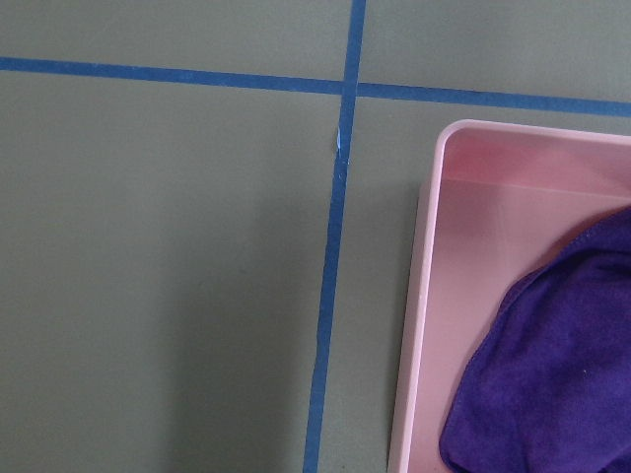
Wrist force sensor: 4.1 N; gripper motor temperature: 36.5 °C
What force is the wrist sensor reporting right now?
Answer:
The wrist force sensor is reporting 4.1 N.
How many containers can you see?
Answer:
One
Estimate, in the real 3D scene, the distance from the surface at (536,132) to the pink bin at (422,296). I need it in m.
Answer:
Approx. 0.095 m
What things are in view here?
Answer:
A pink bin, a purple cloth, and a grey surface with blue lines
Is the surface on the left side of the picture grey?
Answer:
Yes, it is
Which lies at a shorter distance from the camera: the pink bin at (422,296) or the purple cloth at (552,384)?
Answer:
The pink bin
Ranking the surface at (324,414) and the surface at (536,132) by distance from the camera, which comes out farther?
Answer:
The surface at (324,414)
